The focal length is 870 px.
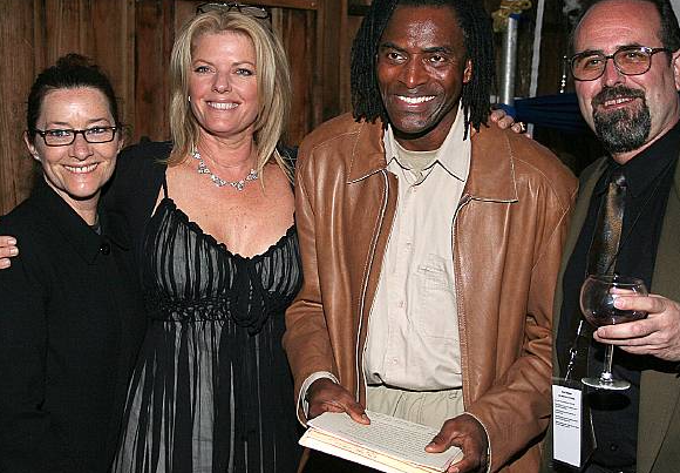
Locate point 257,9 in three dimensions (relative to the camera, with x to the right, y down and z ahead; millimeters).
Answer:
(-258, -707, 2705)

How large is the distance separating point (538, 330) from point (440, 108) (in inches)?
25.7

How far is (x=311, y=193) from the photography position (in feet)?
8.29

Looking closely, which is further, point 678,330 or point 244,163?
point 244,163

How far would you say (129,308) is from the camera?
2.40 metres

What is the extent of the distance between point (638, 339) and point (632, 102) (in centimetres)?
63

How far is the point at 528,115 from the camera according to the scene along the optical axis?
4105mm

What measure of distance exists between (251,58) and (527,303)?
1107 mm

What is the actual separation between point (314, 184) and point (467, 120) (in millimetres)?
475

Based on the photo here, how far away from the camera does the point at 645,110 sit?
2038 mm

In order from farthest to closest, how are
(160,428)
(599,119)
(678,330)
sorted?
1. (160,428)
2. (599,119)
3. (678,330)

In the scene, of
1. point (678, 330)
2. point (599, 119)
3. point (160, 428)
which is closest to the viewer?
point (678, 330)

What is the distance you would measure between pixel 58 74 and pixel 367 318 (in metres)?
1.07

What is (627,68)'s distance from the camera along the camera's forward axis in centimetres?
205

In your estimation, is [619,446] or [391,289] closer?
[619,446]

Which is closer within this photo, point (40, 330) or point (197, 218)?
point (40, 330)

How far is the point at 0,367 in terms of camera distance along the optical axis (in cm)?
213

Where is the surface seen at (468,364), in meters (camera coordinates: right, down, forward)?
(0.34, 0.33, 2.27)

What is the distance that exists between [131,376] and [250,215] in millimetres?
582

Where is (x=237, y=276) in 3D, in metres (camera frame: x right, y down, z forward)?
(-0.30, 0.12, 2.53)

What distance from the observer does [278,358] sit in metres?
2.59

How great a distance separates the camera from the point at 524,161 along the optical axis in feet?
7.66

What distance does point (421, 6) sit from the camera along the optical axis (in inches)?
91.5
